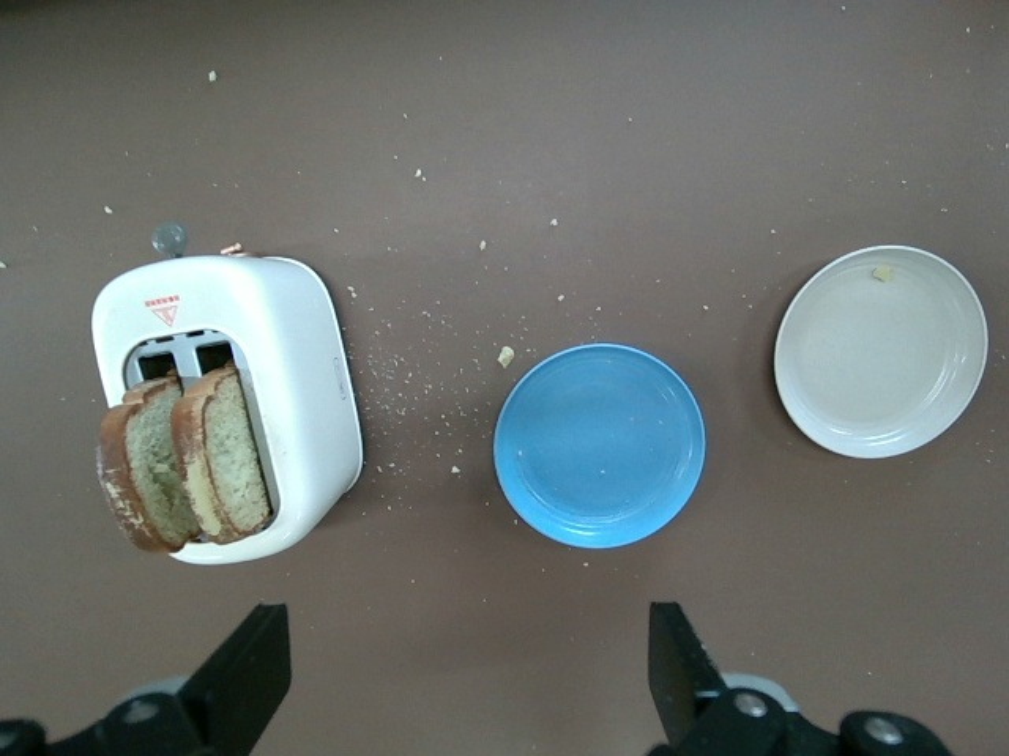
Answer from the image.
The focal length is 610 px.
- Measure the slice at <212, 432> to the toaster at <191, 315>, straight line.
A. 9.2 cm
B. 5.0 cm
- A
- 30 cm wide hole, the blue plate pass or not
A. Yes
B. No
- A
- The blue plate or the toaster: which one is nearer the camera?
A. the toaster
B. the blue plate
- A
